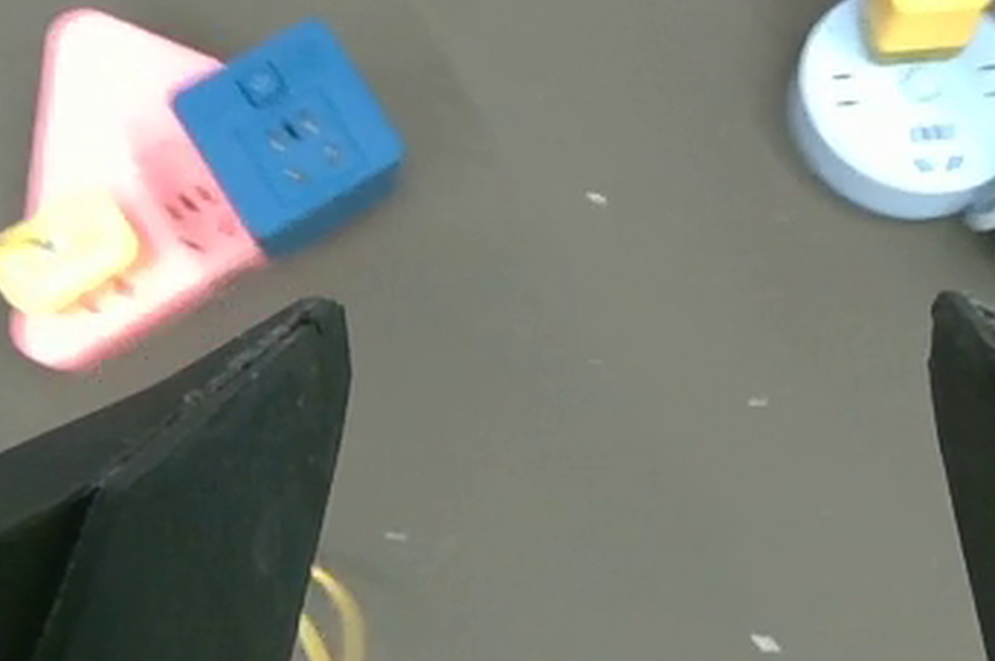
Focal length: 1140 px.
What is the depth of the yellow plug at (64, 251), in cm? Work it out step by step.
Real span ≈ 4.5 cm
Edge pixels: (1, 294), (122, 214)
Span in pixels = √((122 − 1)² + (294 − 214)²) = 145 px
Distance = focal length × real span / span in pixels = 1140 × 4.5 / 145 = 35.4 cm
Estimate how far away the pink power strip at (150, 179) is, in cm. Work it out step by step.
Real span ≈ 11.7 cm
Edge pixels: (131, 342), (167, 37)
Span in pixels = √((167 − 131)² + (342 − 37)²) = 307 px
Distance = focal length × real span / span in pixels = 1140 × 11.7 / 307 = 43.4 cm
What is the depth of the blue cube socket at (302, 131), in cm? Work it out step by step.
Real span ≈ 5.8 cm
Edge pixels: (221, 184), (368, 90)
Span in pixels = √((368 − 221)² + (184 − 90)²) = 174 px
Distance = focal length × real span / span in pixels = 1140 × 5.8 / 174 = 38.0 cm
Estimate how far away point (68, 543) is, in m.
0.078
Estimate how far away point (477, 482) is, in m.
0.432
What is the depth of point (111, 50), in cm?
43.0
